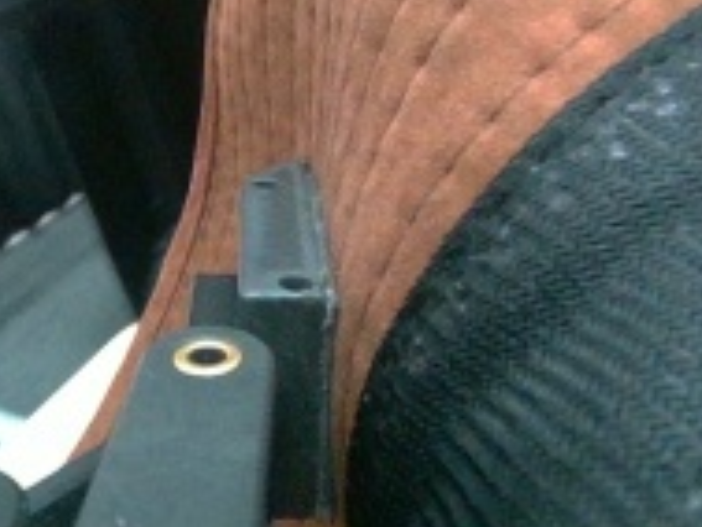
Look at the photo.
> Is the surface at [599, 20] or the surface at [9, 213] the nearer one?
the surface at [599, 20]
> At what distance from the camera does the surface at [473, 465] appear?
0.071 m
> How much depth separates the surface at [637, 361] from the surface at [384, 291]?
0.021 m
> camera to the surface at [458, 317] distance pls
0.073 m
